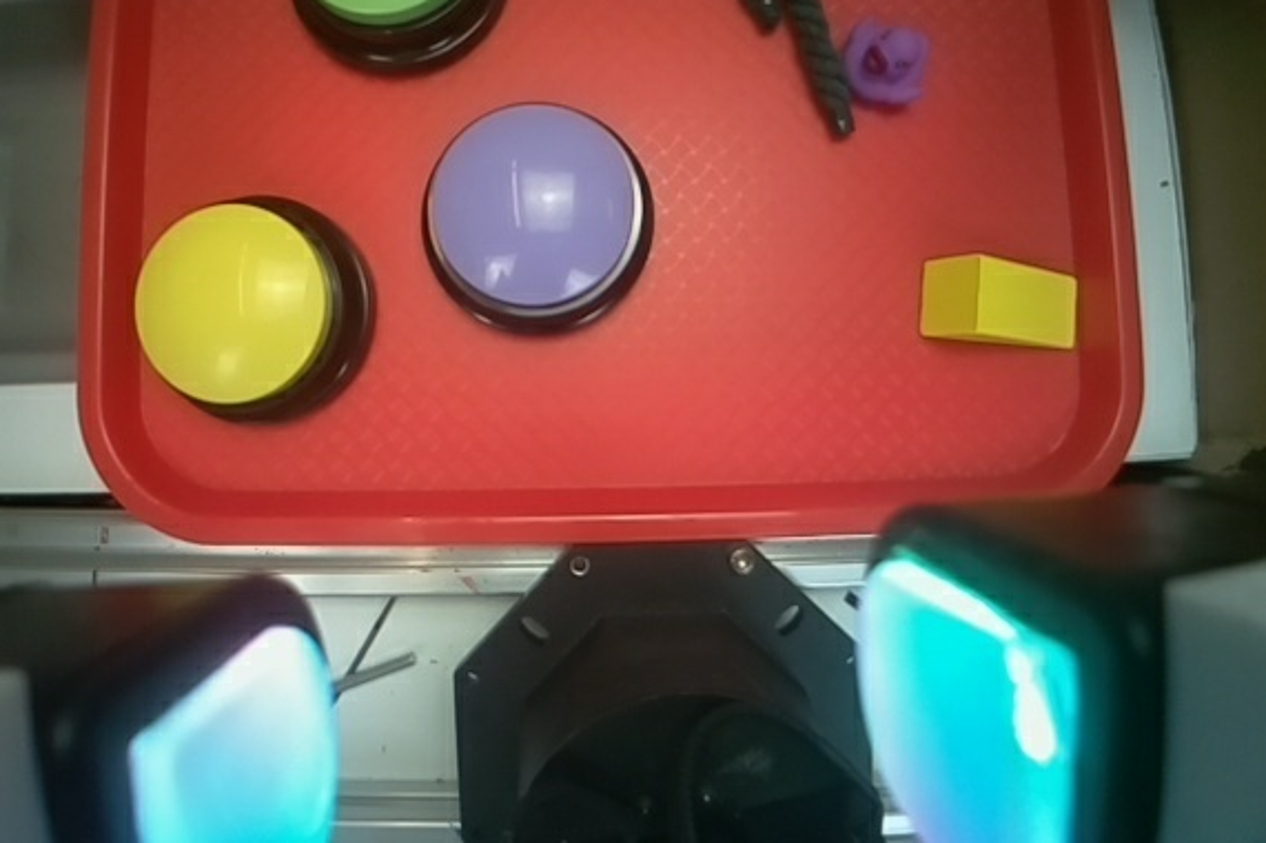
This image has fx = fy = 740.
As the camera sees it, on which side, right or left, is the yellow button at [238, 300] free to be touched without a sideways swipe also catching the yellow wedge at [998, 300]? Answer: left
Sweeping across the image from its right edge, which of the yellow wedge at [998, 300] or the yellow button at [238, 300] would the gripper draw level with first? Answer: the yellow wedge
